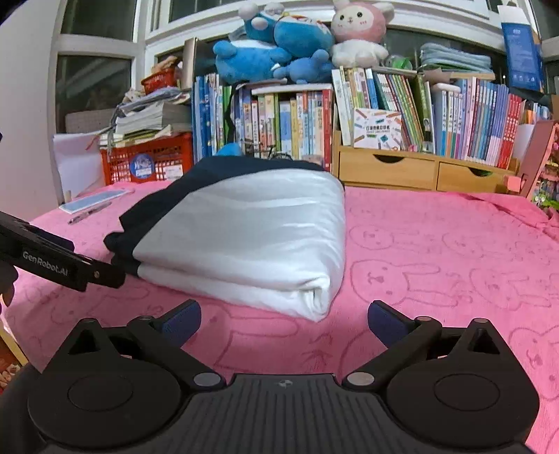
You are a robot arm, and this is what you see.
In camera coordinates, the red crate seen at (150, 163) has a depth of 649 millimeters.
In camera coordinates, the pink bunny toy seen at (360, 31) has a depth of 487 millimeters.
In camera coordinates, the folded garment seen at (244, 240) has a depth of 207 millimeters.
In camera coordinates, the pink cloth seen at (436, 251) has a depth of 270 millimeters.
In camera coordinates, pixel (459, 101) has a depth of 445 millimeters.
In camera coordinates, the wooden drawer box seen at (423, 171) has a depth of 520 millimeters.
